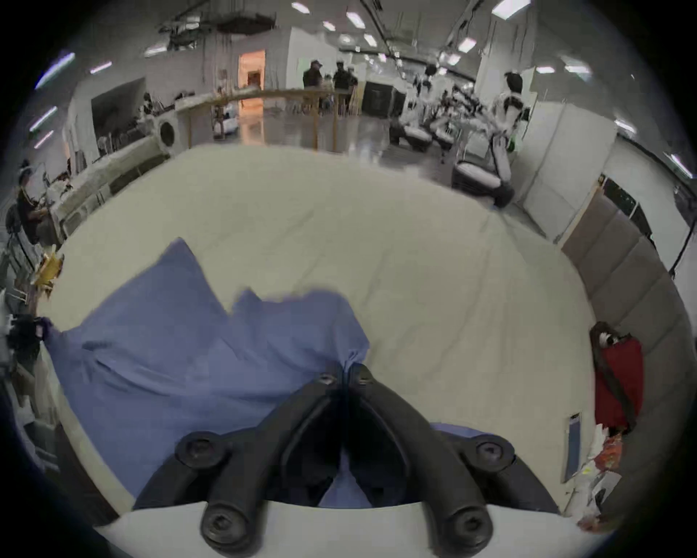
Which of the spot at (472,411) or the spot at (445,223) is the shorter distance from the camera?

The spot at (472,411)

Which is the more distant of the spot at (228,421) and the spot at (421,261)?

The spot at (421,261)

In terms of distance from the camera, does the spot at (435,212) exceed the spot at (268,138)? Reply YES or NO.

NO

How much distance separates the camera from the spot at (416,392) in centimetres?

21.6cm

